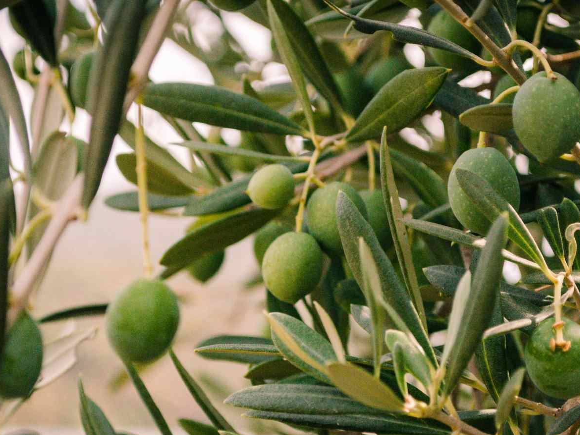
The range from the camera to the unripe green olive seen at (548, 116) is 219 millimeters.
